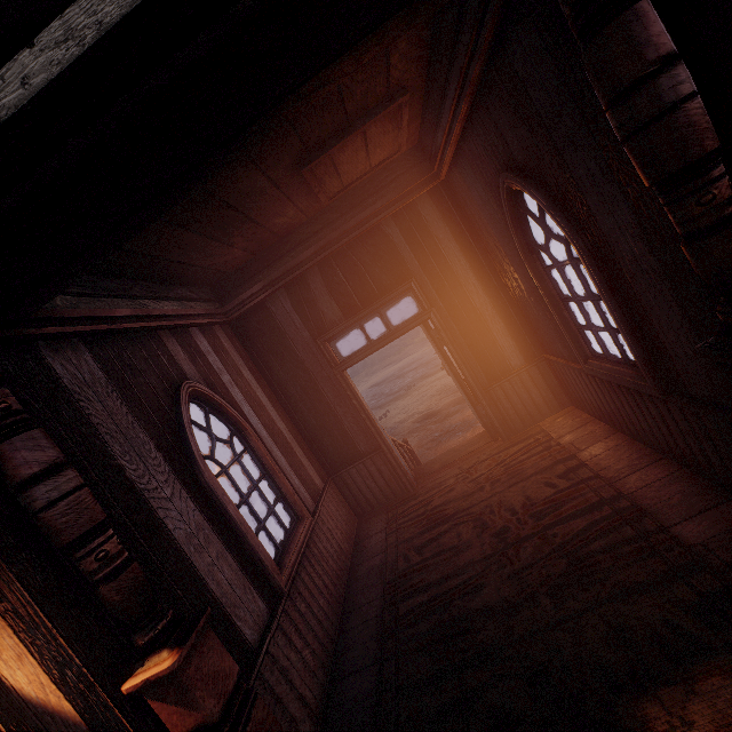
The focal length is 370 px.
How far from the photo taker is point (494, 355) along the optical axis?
5.42 m

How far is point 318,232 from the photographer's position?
5.30 m

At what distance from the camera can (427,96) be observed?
3.84m

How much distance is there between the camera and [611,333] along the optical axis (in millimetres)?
3264

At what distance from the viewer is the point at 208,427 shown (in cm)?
393

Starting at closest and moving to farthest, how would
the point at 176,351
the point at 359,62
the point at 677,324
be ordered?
1. the point at 359,62
2. the point at 677,324
3. the point at 176,351

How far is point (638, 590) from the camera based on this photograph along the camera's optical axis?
8.31 feet

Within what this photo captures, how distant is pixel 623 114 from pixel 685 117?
199 mm

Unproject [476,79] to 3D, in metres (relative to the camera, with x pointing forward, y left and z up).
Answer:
(2.85, -0.86, 2.23)

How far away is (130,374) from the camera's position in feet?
10.8

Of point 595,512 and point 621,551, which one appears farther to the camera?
point 595,512

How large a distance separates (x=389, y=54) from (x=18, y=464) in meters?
3.74

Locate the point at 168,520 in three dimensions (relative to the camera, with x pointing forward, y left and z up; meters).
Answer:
(2.83, 1.53, -1.20)

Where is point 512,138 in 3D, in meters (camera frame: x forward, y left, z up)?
(2.95, -1.18, 1.83)

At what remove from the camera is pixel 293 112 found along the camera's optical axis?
2.07 meters

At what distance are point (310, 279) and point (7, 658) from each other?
4.65m

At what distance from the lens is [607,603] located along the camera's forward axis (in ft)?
8.44

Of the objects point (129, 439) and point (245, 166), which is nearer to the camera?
point (129, 439)

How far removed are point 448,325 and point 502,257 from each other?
1.18 metres

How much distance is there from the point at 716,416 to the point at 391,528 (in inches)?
150

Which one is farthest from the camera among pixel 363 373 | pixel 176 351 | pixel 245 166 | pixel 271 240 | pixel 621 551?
pixel 363 373

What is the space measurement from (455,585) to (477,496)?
4.34ft
